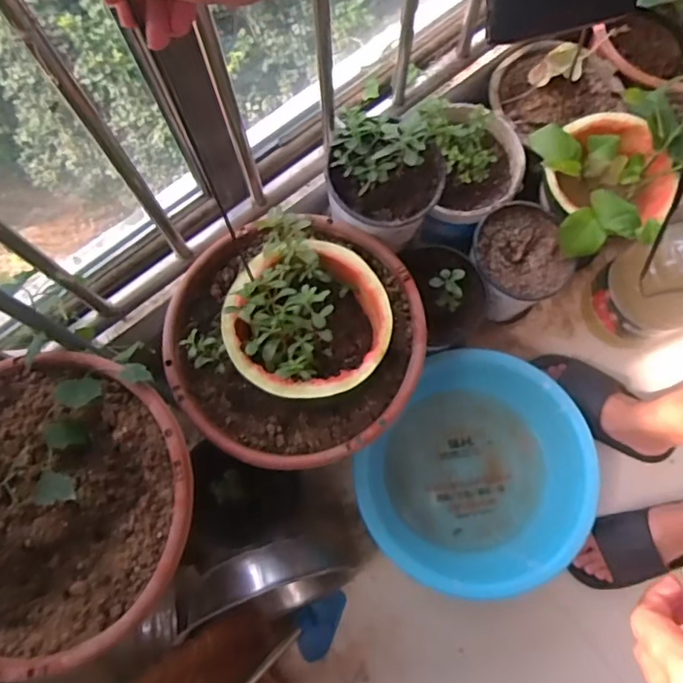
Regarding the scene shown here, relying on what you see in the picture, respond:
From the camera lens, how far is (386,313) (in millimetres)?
704

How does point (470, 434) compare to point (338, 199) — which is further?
point (470, 434)

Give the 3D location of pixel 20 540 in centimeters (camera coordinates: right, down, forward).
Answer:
(-35.1, 21.7, 62.3)

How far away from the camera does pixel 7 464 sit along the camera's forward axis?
0.65 meters

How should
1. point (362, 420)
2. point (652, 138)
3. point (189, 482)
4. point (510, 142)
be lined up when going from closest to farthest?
1. point (189, 482)
2. point (362, 420)
3. point (652, 138)
4. point (510, 142)

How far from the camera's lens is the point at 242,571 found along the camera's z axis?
733 mm

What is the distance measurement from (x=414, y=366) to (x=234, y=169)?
0.40m

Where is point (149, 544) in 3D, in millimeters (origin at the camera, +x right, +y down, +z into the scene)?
(-208, 221, 618)

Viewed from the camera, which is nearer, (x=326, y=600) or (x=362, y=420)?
(x=362, y=420)

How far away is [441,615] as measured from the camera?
3.018 ft

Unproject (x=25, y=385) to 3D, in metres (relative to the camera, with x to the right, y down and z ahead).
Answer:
(-0.368, 0.051, 0.664)

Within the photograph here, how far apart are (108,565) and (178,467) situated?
0.429 ft

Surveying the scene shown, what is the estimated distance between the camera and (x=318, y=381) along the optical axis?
2.220 ft

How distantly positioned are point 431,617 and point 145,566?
51.1cm

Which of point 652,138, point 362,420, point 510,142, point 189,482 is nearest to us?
point 189,482

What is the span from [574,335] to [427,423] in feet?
1.05

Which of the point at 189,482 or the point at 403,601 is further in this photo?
the point at 403,601

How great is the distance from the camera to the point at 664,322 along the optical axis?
2.884 ft

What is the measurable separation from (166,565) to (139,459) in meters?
0.12

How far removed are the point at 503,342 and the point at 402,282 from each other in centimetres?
34.8

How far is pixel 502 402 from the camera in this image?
99.4 cm

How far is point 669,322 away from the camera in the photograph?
0.88 metres

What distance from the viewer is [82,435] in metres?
0.65
